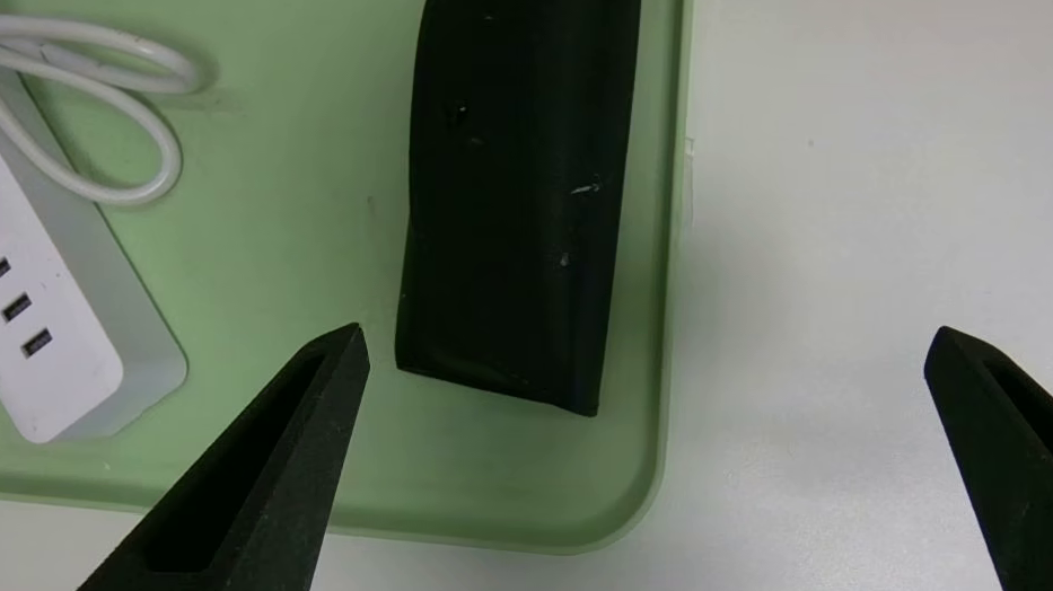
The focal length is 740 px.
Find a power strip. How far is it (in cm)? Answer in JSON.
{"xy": [0, 279], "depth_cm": 24.5}
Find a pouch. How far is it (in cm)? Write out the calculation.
Pixel: (519, 177)
Edge pixels: (410, 176), (621, 195)
Span in pixels = √((621 - 410)² + (195 - 176)²) = 212 px
Real span ≈ 6.5 cm
Distance from the camera = focal length × real span / span in pixels = 740 × 6.5 / 212 = 22.7 cm
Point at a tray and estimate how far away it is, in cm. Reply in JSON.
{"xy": [529, 503], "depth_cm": 25.5}
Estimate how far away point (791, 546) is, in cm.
24.4
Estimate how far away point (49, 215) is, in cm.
24.6
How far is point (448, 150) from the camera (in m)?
0.219
